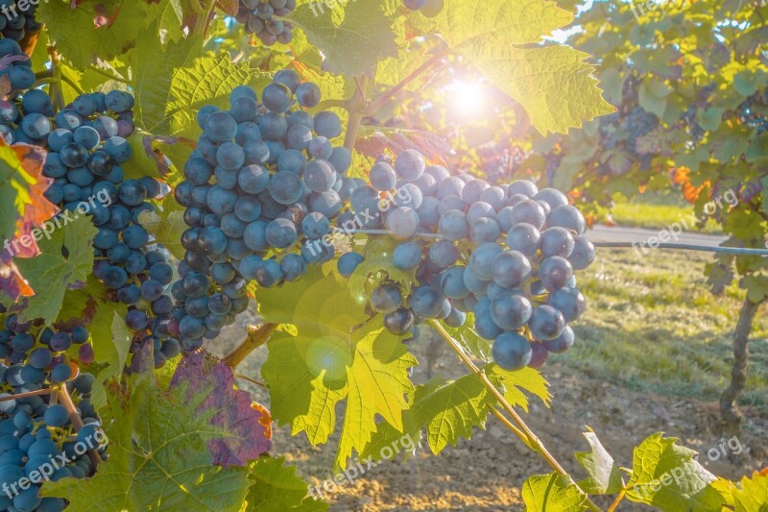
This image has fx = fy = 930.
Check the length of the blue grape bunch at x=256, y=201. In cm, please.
16.4 cm, roughly.

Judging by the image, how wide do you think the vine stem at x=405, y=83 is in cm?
Somewhere near 0.5 cm.

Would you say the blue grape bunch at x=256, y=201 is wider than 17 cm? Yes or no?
No.

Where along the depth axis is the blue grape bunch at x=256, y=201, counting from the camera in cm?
Roughly 52.3 cm from the viewpoint.

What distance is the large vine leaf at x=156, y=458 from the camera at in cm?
56.8 cm or so.

